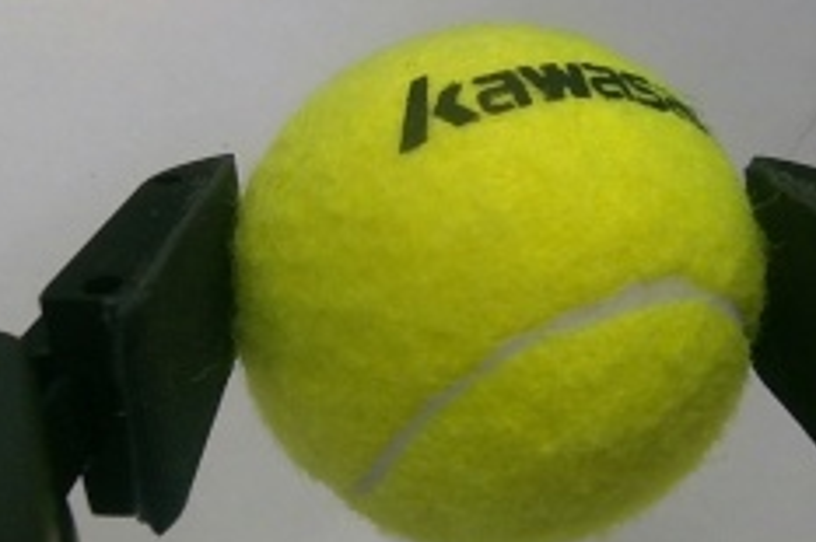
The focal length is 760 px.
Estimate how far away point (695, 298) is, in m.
0.070
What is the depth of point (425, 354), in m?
0.066
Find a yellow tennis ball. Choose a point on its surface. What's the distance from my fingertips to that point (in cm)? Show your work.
Where the fingertips would meet: at (474, 243), depth: about 10.8 cm
Yellow tennis ball: at (495, 284), depth: about 6.5 cm
Ahead = object depth - fingertip depth = 6.5 - 10.8 = -4.3 cm
Right of the fingertips: about 0.0 cm
Down from the fingertips: about 0.5 cm
Total distance = sqrt(ahead^2 + right^2 + down^2) = sqrt((-4.3)^2 + 0.0^2 + 0.5^2) = 4.3 cm
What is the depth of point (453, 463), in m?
0.070
